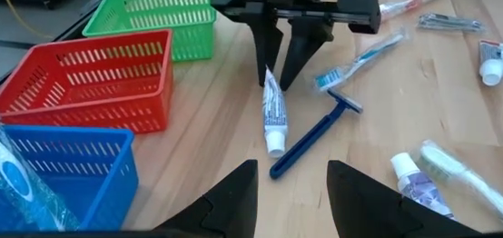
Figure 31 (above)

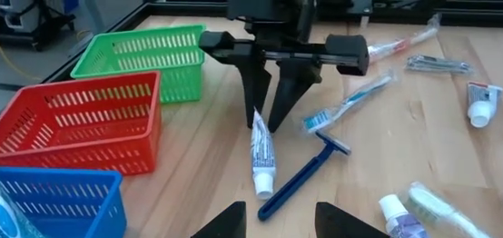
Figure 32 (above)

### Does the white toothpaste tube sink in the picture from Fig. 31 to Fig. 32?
yes

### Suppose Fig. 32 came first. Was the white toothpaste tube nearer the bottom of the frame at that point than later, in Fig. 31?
yes

